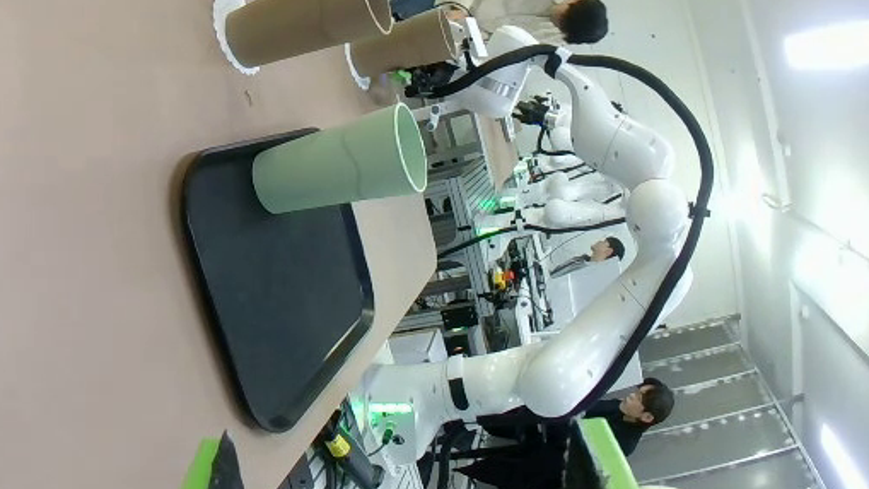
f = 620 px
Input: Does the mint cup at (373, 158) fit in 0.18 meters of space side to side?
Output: yes
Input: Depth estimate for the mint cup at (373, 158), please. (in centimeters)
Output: ~54.8 centimeters
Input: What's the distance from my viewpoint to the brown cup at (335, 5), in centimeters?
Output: ~55.9 centimeters
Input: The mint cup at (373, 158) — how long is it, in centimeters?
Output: ~17.0 centimeters
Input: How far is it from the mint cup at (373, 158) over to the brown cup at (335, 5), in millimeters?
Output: ~150 millimeters
